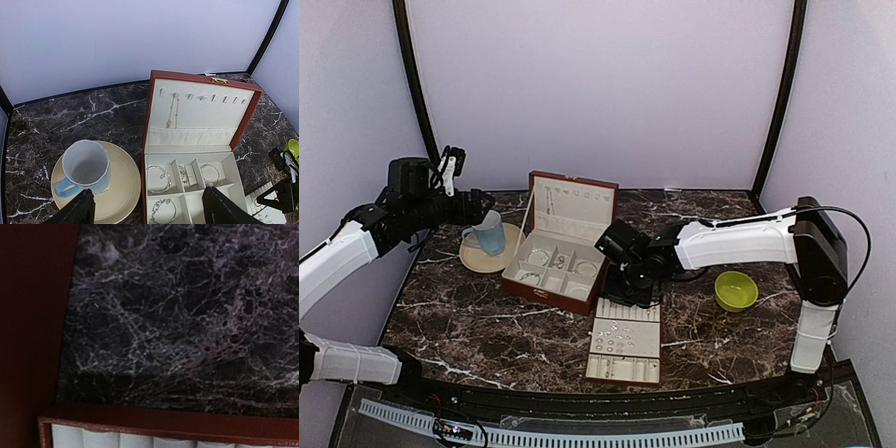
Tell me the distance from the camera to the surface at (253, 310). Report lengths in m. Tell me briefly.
0.118 metres.
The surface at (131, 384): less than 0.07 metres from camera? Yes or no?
no
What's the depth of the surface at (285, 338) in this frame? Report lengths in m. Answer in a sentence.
The surface at (285, 338) sits about 0.116 metres away.
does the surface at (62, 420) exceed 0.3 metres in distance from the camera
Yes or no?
no
